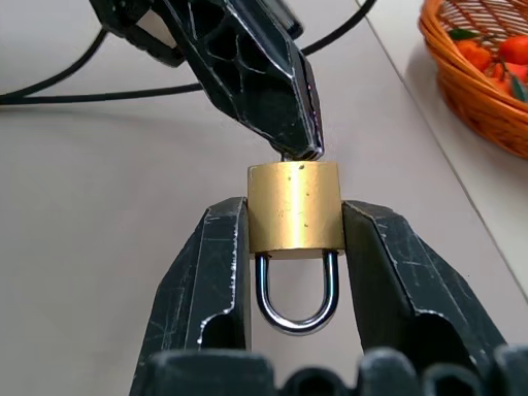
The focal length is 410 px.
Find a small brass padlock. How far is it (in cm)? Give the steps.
Pixel: (294, 196)
Edges: (292, 162), (302, 334)
Size in pixels = √((302 − 292)² + (334 − 162)²) = 172 px
True size ≈ 4.0 cm
Distance from the camera = focal length × true size / size in pixels = 410 × 4.0 / 172 = 9.5 cm
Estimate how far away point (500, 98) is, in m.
0.325
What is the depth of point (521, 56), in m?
0.439
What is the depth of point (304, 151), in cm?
10.9
